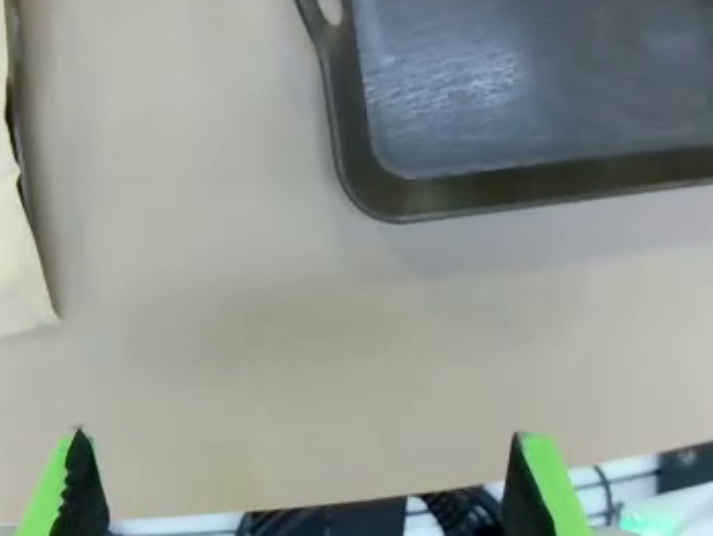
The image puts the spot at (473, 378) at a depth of 16.0 inches.
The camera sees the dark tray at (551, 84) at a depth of 14.8 inches.
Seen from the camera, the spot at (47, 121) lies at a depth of 14.5 inches.
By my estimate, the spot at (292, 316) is 15.5 inches from the camera.
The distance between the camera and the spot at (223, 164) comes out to 14.9 inches.
